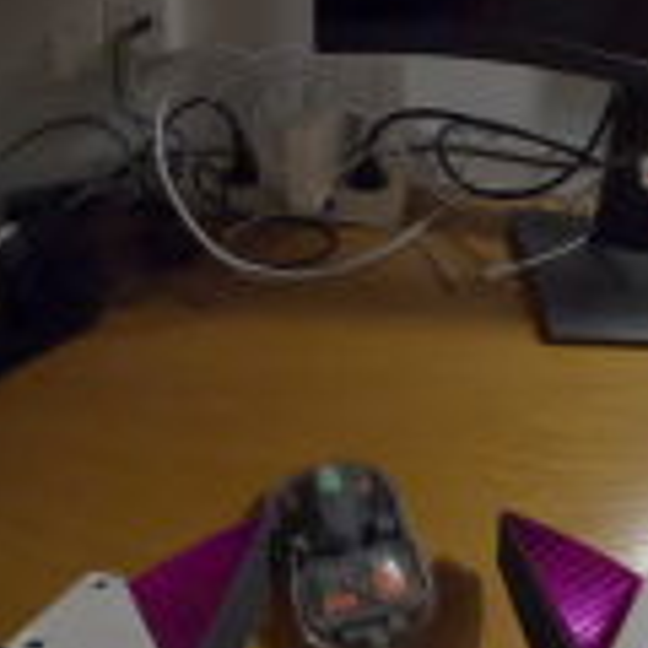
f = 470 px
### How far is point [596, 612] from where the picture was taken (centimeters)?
Roughly 8.0 centimeters

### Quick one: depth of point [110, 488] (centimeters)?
Roughly 23.7 centimeters

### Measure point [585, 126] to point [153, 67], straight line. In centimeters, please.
Roughly 50.8 centimeters

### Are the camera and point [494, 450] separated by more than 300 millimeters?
No

